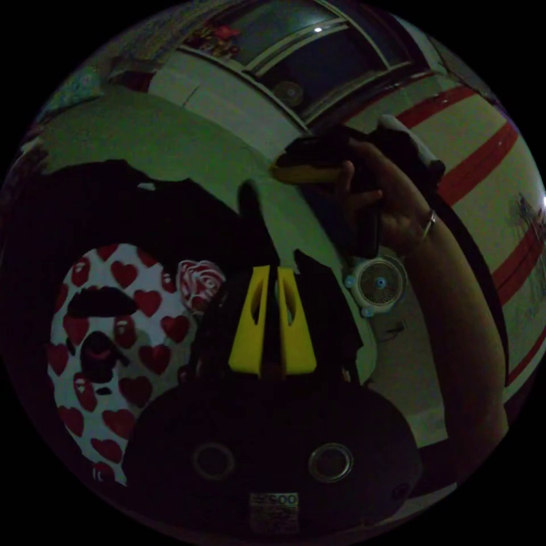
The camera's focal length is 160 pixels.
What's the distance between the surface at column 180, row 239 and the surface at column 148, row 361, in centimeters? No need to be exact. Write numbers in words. Twenty-eight centimetres
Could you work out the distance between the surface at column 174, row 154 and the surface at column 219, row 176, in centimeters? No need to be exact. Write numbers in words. Twenty-three centimetres
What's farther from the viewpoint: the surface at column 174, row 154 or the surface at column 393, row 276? The surface at column 393, row 276
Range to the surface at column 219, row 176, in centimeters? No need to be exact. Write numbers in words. Sixty-one centimetres
